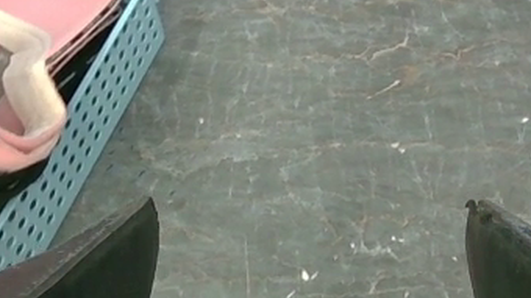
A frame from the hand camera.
The light-blue perforated plastic basket at (30, 220) has a depth from the camera of 42.6 cm.
Measured against the claw, the light-blue perforated plastic basket at (30, 220) lies left.
